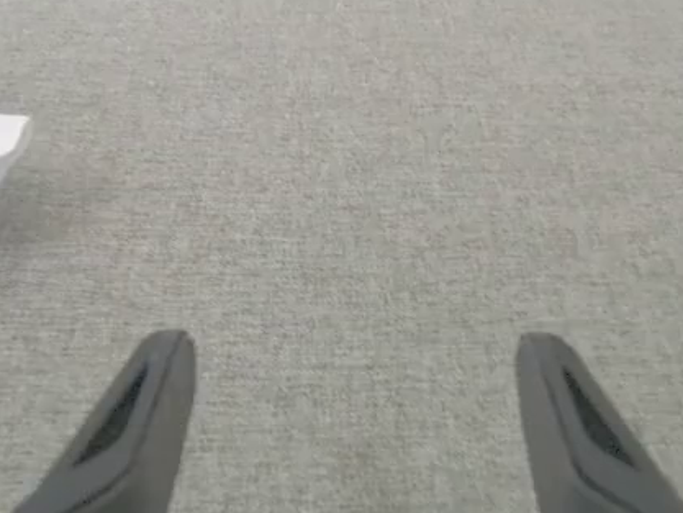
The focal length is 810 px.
Tell me the distance from the camera to the surface at (387, 149).

22.4 centimetres or so.

How far is the surface at (438, 13) from me, looking through this camera?

I'd estimate 29.3 centimetres.

Depth check: which is nearer the camera, the surface at (144, 385) or the surface at (346, 464)?

Looks like the surface at (144, 385).

Measure the straight-line distance from the surface at (182, 261) to the surface at (346, 464).

That's roughly 6.7 centimetres.

